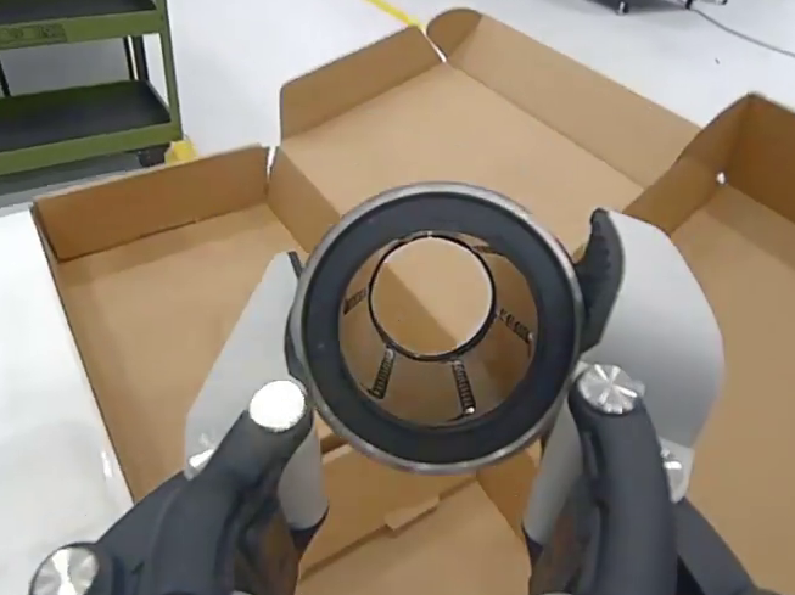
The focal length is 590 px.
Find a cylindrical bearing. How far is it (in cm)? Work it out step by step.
Position in the image: (423, 377)
Endpoints: (405, 468), (467, 186)
Size in pixels = √((467 − 405)² + (468 − 186)²) = 289 px
Real size ≈ 5.0 cm
Depth = focal length × real size / size in pixels = 590 × 5.0 / 289 = 10.2 cm
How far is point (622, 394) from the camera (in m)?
0.085
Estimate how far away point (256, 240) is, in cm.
55.1
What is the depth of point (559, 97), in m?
0.523
